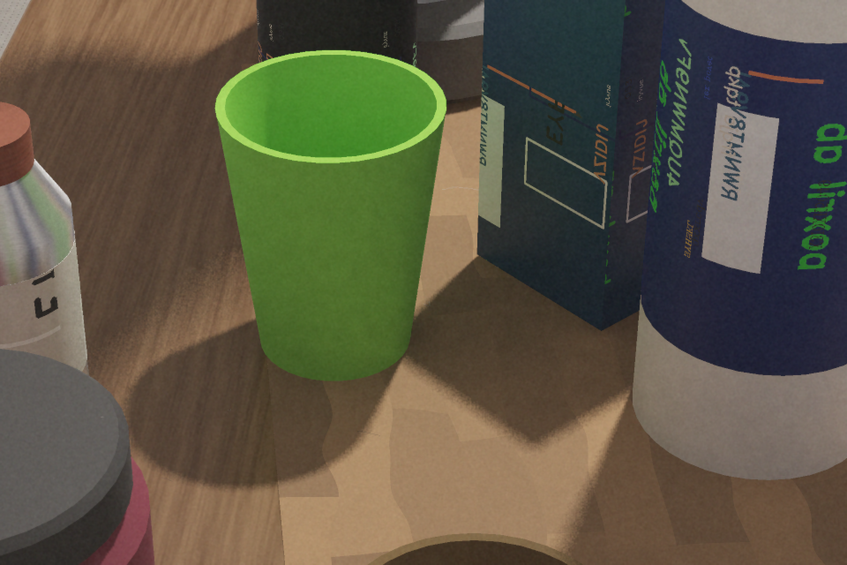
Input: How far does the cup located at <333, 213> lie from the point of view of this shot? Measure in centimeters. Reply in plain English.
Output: From the viewpoint of this photo, the cup located at <333, 213> is 61.2 cm away.
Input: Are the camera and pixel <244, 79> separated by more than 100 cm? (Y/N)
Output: N
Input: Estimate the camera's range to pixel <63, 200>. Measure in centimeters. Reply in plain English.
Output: Pixel <63, 200> has a depth from the camera of 61.1 cm.
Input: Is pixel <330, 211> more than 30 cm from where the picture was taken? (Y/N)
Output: Y
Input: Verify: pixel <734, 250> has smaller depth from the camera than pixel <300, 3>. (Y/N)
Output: Y
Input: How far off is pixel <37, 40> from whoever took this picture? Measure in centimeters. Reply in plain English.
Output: From the lens, pixel <37, 40> is about 85.7 cm away.
